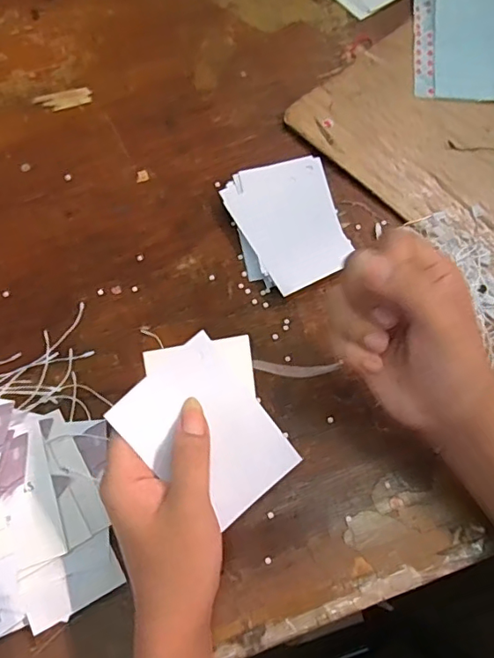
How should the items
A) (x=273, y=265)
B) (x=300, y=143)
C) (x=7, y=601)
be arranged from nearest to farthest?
(x=7, y=601) → (x=273, y=265) → (x=300, y=143)

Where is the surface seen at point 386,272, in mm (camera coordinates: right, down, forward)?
(69, -27, 264)

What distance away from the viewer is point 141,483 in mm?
274

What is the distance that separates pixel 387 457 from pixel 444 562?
75 mm

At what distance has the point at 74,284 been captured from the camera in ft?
1.417

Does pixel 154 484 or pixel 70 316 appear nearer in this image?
pixel 154 484

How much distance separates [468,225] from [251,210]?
17.7 centimetres

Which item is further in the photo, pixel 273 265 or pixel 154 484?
pixel 273 265

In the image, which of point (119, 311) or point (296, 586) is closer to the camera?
point (296, 586)

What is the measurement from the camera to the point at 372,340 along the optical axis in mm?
288

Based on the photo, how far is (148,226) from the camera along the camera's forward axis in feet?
1.466

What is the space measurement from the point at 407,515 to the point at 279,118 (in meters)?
0.354

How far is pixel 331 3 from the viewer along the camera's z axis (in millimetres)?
548

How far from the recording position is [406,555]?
1.116ft

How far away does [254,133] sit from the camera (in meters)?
0.487

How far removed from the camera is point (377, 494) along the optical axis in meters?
0.356

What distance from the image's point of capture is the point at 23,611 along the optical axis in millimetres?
319

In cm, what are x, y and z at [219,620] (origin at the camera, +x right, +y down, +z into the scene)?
(-1.7, 18.5, 32.5)

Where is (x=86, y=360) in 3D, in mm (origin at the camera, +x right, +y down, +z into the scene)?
(-121, 25, 402)

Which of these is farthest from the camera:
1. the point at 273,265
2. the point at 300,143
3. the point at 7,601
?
the point at 300,143

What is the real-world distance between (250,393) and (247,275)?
0.145m

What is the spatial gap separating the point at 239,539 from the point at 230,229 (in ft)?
0.795

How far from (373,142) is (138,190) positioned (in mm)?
208
